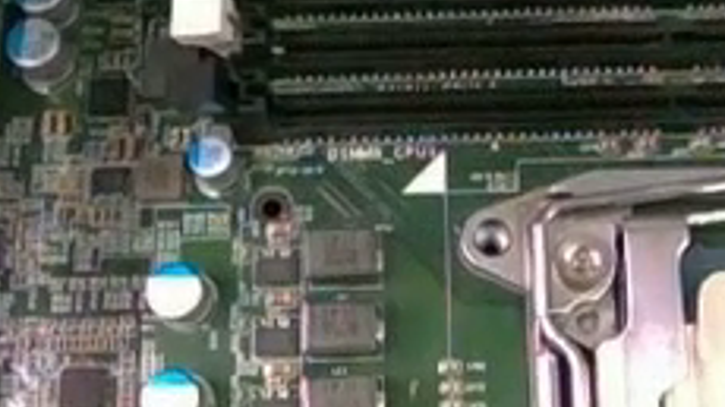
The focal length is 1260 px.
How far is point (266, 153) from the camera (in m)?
0.187
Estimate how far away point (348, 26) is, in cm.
19.1
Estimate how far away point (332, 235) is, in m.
0.177
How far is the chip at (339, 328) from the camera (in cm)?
17.8
